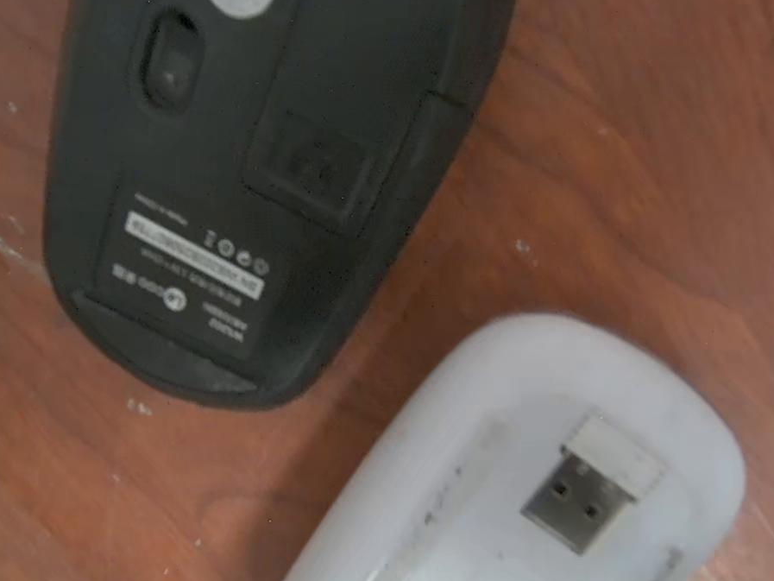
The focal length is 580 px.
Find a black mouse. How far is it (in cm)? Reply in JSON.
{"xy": [292, 3], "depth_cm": 8.5}
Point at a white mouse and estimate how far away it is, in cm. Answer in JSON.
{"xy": [545, 491], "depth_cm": 9.9}
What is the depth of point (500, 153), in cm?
11.1
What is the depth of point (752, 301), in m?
0.109
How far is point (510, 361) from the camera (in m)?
0.100
